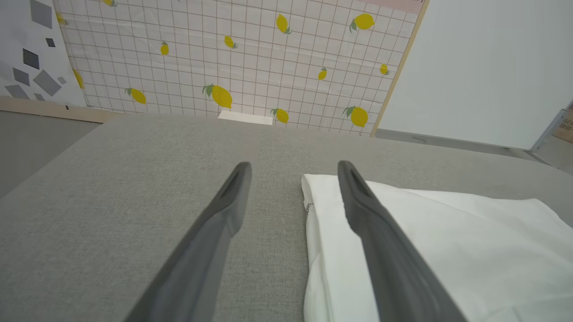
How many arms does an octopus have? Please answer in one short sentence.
An octopus has eight arms.

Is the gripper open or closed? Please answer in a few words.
The gripper is open.

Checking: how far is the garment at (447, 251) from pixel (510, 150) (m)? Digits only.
1.660

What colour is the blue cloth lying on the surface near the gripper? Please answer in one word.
White

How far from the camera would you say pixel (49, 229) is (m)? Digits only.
0.204

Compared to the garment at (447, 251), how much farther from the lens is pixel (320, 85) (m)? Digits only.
0.665

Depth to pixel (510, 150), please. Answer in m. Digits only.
1.310

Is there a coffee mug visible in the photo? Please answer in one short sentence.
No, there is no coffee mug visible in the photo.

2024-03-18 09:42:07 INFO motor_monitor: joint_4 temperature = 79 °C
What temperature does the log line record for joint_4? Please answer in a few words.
79 °C

